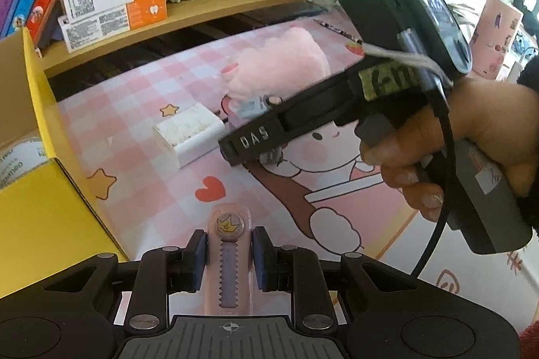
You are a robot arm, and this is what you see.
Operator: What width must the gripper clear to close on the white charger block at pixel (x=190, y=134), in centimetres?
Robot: 5.5 centimetres
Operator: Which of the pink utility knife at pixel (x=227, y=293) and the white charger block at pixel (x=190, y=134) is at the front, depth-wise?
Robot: the pink utility knife
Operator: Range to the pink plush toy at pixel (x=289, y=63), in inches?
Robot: 9.8 inches
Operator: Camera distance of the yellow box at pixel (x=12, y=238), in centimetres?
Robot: 10.9 centimetres
